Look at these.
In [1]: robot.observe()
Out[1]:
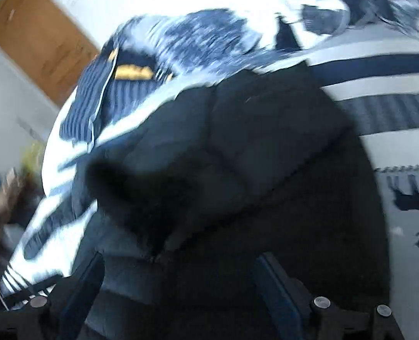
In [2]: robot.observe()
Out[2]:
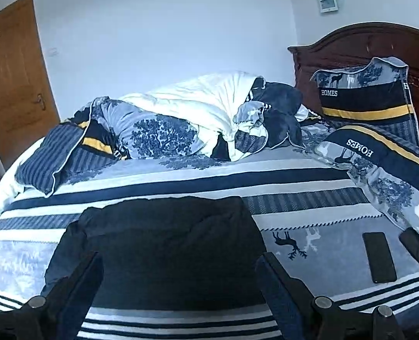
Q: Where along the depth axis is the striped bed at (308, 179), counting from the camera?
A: approximately 83 centimeters
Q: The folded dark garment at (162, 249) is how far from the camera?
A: approximately 47 centimeters
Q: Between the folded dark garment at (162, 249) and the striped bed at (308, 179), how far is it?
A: approximately 61 centimeters
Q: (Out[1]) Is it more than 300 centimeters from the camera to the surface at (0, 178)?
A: no
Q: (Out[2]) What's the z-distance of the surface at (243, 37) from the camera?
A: approximately 195 centimeters
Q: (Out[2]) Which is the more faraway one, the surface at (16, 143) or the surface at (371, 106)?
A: the surface at (16, 143)
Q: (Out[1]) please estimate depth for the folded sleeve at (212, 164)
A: approximately 38 centimeters
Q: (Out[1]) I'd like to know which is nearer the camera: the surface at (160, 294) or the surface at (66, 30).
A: the surface at (160, 294)
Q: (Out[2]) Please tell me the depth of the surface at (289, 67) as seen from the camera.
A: approximately 212 centimeters
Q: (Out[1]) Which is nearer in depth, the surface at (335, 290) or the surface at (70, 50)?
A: the surface at (335, 290)
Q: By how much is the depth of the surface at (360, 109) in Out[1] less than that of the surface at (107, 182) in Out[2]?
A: 62 centimeters
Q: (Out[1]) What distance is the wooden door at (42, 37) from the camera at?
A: approximately 164 centimeters
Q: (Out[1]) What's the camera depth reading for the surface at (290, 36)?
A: approximately 59 centimeters
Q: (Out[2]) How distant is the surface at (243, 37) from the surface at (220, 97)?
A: approximately 119 centimeters
